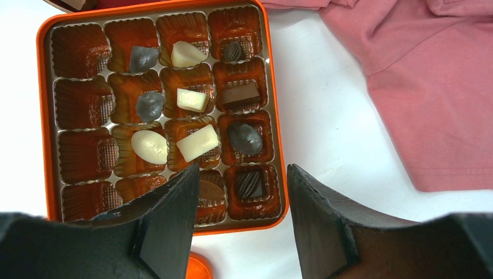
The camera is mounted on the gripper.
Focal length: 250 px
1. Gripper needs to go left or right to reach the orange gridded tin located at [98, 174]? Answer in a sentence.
For the orange gridded tin, it's left.
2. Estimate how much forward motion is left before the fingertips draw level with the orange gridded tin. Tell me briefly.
Roughly 1.3 inches ahead of the tips.
